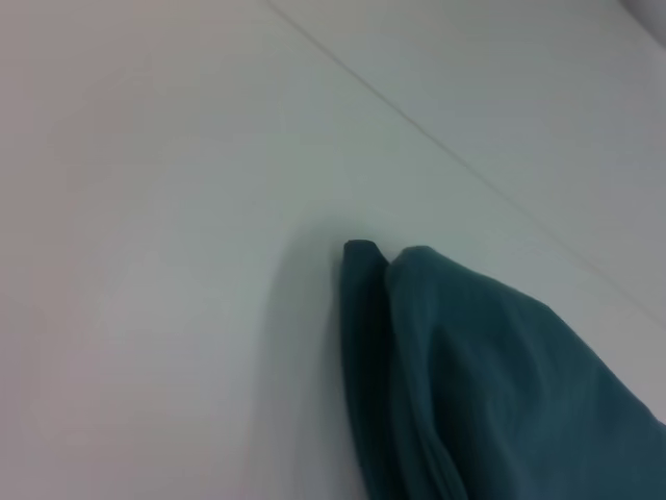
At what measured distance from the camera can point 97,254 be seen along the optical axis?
198mm

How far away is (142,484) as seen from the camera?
0.573 ft

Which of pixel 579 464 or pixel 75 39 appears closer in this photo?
pixel 75 39

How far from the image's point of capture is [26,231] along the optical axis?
18.7 centimetres

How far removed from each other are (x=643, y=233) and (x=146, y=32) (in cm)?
38.5

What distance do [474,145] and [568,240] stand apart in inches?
3.35

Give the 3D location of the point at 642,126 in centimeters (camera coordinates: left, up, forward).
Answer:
(-29.8, 12.1, 60.5)

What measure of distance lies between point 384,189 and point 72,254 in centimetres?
16.0

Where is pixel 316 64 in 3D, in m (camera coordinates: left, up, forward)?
(0.005, 0.097, 0.325)

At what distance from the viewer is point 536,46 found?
536 millimetres

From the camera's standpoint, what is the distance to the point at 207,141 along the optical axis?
251 mm

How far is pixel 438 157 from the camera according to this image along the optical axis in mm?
355

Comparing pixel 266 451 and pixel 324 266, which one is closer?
pixel 266 451

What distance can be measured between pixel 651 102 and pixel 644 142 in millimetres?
108

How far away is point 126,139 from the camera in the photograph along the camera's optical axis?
0.226 metres

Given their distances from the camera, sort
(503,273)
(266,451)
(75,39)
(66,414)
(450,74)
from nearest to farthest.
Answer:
1. (66,414)
2. (266,451)
3. (75,39)
4. (503,273)
5. (450,74)

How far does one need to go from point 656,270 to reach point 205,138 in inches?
13.99

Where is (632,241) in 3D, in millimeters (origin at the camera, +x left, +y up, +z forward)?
(-218, 9, 457)

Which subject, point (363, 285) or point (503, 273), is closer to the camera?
point (363, 285)

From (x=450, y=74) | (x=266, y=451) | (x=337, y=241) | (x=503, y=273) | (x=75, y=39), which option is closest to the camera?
(x=266, y=451)

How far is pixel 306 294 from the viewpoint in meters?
0.245

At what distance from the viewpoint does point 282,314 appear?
0.233 metres
